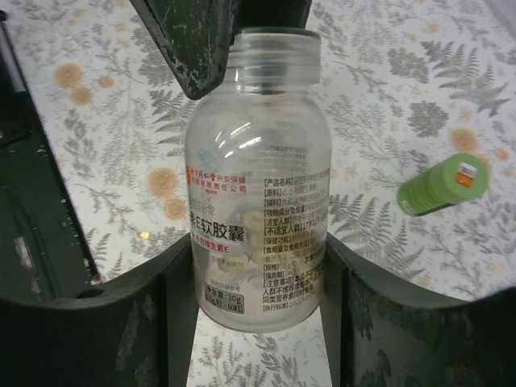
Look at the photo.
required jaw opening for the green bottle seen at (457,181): 4.6 cm
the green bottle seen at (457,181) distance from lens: 32.1 cm
